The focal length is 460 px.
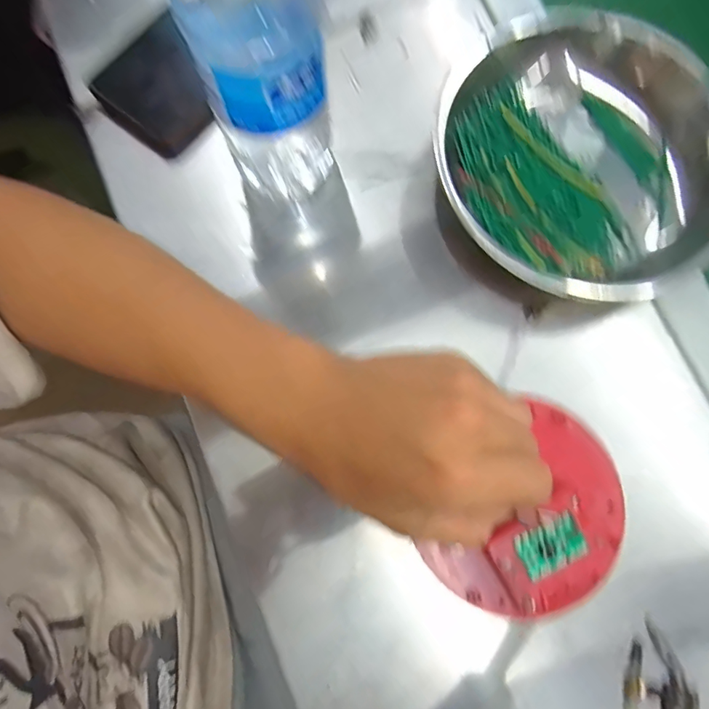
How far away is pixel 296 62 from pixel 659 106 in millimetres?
226

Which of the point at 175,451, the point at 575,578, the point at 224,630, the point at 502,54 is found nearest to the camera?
the point at 575,578

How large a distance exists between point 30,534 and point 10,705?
0.102 m

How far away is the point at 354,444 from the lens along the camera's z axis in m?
0.203

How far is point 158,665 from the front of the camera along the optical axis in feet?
0.958

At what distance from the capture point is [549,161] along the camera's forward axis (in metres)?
0.305

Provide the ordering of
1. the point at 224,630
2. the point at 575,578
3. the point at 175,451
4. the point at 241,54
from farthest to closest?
the point at 175,451, the point at 224,630, the point at 575,578, the point at 241,54

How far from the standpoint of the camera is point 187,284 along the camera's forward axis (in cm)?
25.3

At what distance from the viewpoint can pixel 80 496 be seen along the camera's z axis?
0.324 meters

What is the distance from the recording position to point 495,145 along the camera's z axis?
0.987 feet

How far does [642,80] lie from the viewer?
0.913 feet

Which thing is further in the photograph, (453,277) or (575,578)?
(453,277)

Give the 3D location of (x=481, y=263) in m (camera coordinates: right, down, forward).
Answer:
(0.101, -0.071, 0.359)

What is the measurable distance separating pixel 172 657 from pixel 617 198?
1.399ft

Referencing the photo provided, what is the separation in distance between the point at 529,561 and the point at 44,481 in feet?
1.034

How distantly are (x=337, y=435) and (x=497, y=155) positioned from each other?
0.216 m

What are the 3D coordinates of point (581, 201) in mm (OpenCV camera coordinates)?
(151, -101, 304)

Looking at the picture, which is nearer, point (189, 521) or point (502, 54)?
point (502, 54)

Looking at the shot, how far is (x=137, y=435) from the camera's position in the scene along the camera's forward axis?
0.384 metres

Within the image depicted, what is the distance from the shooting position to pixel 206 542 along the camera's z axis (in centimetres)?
36.5

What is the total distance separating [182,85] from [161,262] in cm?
14.2

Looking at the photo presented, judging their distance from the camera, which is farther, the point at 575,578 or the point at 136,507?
the point at 136,507

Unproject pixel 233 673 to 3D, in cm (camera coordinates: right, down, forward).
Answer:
(-9.0, 24.0, 33.9)
